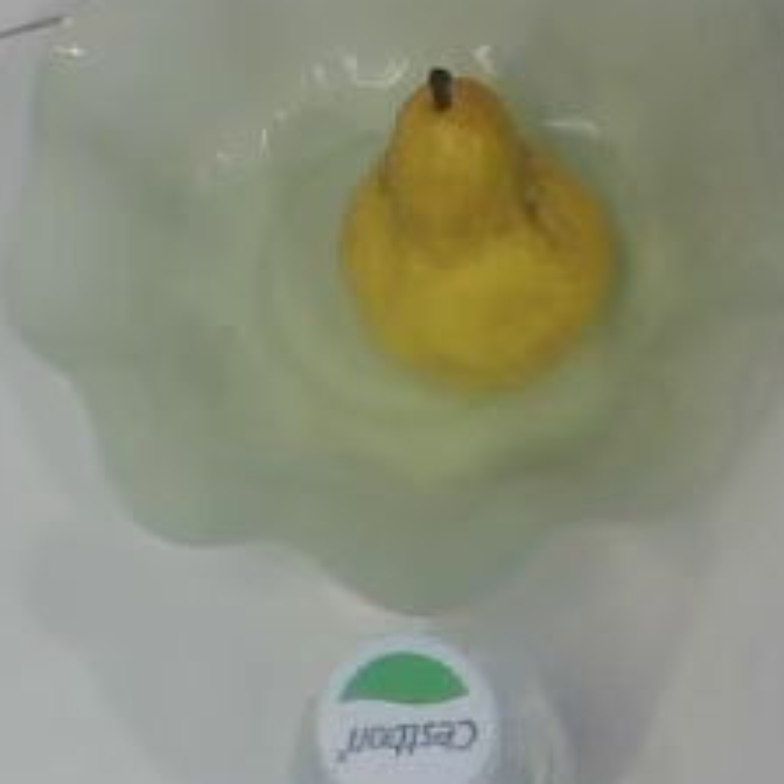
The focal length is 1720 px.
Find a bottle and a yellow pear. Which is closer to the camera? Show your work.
Bottle: pixel (435, 761), depth ≈ 28.9 cm
Yellow pear: pixel (481, 253), depth ≈ 43.0 cm
Comparison: 28.9 < 43.0
Closer: bottle
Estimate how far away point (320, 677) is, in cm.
47.6
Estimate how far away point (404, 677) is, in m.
0.293
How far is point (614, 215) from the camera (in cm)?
49.2
